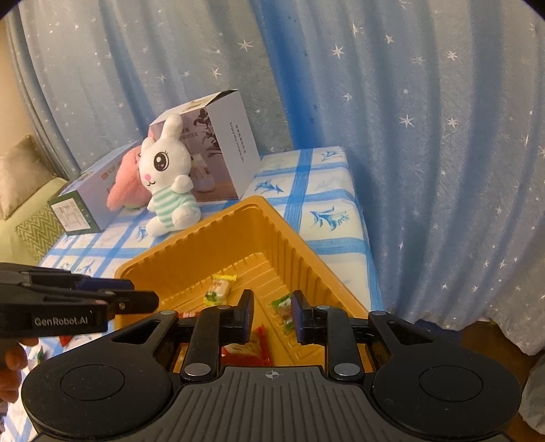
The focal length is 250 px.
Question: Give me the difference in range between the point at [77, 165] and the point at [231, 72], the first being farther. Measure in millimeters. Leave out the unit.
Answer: 662

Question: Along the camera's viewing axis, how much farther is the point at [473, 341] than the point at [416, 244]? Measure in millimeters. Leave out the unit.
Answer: 131

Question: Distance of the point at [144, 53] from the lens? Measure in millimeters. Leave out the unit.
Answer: 524

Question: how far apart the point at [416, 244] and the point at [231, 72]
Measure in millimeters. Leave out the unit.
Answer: 626

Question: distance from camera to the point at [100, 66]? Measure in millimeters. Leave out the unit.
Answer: 579

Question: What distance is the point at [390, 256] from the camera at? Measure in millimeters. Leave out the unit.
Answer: 687

